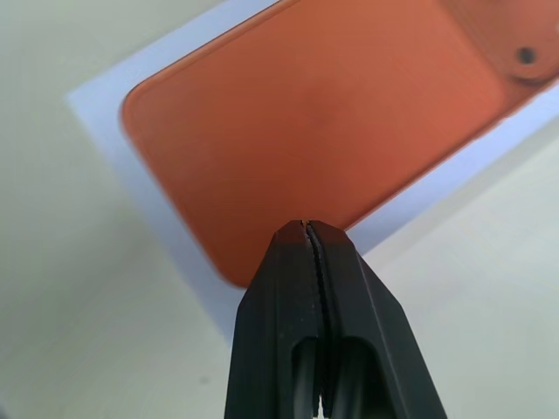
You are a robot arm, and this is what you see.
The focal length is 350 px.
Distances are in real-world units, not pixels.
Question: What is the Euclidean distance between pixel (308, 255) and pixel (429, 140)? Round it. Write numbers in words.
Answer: seven centimetres

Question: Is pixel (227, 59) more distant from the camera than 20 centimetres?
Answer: no

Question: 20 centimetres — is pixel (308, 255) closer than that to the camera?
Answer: yes

